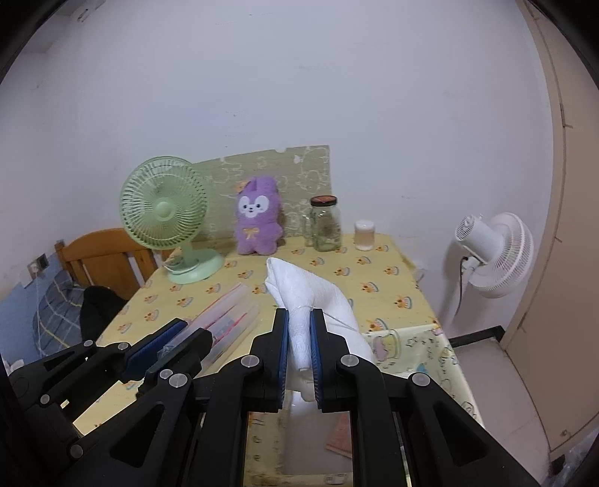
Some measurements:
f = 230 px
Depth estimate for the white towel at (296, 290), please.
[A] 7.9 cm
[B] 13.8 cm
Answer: B
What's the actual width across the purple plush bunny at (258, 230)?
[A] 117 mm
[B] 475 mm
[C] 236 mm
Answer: A
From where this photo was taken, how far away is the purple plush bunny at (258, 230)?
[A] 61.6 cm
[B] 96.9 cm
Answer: A
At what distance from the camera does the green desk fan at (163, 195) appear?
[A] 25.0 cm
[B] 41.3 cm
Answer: B
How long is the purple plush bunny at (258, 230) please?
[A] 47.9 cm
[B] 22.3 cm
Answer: B
